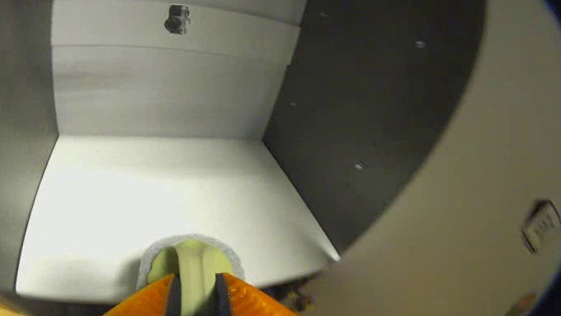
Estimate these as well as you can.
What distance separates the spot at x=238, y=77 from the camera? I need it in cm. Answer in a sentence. The camera is 40.2 cm from the spot at x=238, y=77.
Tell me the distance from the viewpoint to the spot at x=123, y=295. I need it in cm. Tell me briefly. Around 17.7 cm.
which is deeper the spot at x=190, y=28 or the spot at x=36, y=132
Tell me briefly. Looks like the spot at x=190, y=28.
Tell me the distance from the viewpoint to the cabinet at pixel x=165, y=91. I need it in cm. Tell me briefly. Looks like 36.4 cm.
